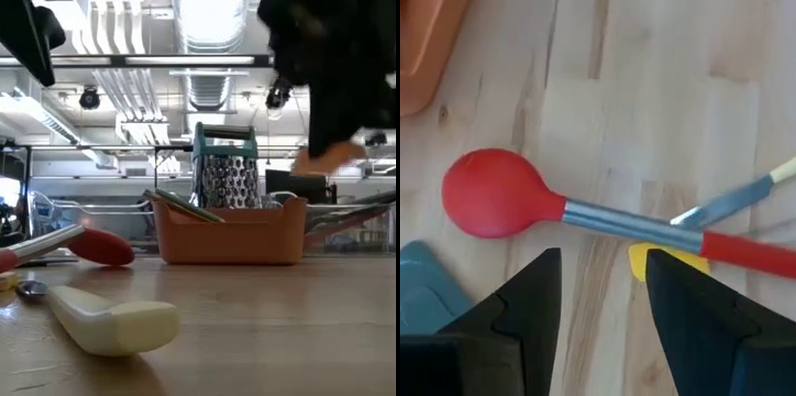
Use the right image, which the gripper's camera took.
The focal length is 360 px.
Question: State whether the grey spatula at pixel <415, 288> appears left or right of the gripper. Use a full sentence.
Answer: Aligning the TCP with the grey spatula at pixel <415, 288> requires a shift to the left.

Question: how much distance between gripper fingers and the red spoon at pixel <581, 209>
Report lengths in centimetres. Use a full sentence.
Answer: The distance from the fingertips to the red spoon at pixel <581, 209> is 14 cm.

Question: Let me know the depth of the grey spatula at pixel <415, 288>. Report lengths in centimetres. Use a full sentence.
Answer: Relative to the camera, the grey spatula at pixel <415, 288> sits at a depth of 28 cm.

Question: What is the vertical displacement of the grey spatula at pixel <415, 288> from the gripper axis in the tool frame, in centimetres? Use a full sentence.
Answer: The vertical component of the grey spatula at pixel <415, 288>'s offset from the gripper axis, in the wrist image, is 10 cm down.

